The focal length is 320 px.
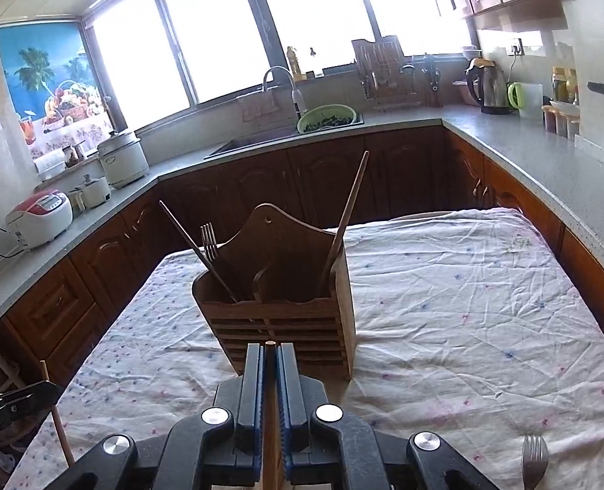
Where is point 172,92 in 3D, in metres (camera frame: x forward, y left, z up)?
(2.049, 0.924, 1.157)

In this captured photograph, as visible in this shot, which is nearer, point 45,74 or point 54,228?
point 54,228

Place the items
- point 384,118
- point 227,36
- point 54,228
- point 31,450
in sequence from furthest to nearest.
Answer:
point 227,36
point 384,118
point 54,228
point 31,450

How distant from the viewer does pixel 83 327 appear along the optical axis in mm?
1002

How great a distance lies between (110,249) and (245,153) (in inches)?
29.70

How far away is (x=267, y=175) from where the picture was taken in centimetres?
148.7

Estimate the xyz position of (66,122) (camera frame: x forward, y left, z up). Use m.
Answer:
(1.640, 1.568, 0.888)

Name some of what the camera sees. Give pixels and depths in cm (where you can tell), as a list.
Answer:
- wooden utensil holder (286, 313): 29.8 cm
- loose fork (533, 464)
- counter (546, 173)
- sink (259, 139)

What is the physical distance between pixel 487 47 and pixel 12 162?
2800 mm

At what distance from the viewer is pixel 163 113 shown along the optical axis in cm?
214.0

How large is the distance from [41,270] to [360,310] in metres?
1.074

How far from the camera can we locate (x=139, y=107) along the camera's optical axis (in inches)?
83.70

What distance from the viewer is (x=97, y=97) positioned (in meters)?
1.938

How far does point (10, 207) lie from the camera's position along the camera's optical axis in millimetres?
1114

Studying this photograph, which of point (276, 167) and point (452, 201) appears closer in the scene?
point (452, 201)

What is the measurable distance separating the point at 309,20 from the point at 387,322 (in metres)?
2.031

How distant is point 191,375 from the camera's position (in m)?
0.377

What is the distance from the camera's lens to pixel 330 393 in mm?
321
